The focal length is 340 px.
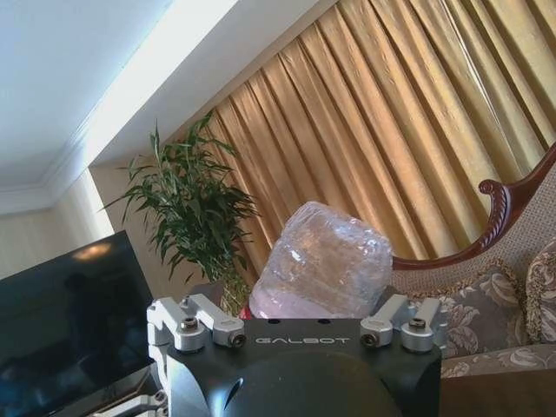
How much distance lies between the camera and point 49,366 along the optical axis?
1.92 meters

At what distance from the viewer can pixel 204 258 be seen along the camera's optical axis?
7.284 feet

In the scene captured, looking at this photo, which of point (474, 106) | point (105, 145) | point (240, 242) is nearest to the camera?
point (474, 106)

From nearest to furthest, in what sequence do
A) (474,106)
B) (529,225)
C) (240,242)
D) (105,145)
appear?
(529,225), (474,106), (105,145), (240,242)

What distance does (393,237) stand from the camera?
2.24 metres

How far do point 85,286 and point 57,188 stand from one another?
1274mm

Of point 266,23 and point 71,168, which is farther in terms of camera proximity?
point 71,168

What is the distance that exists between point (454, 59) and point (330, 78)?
2.481ft

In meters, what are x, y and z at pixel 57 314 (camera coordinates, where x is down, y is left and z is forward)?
(0.633, 1.312, 2.041)

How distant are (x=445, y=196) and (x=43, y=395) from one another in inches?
100.29

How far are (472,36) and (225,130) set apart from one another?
6.046 ft

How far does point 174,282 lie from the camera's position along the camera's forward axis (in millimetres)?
2890

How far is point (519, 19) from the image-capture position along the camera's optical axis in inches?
68.10

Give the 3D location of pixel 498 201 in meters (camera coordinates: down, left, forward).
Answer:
(-0.037, -0.961, 1.449)

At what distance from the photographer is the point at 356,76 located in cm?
220.3

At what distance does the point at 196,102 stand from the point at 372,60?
127.9cm

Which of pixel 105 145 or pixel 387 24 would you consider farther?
pixel 105 145

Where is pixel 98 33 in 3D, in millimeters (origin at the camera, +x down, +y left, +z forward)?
(-944, 935, 1793)

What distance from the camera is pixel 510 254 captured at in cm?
137.6

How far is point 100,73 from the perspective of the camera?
2091mm

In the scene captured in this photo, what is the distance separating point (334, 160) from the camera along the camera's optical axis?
7.862 ft

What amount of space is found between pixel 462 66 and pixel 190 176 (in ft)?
5.89
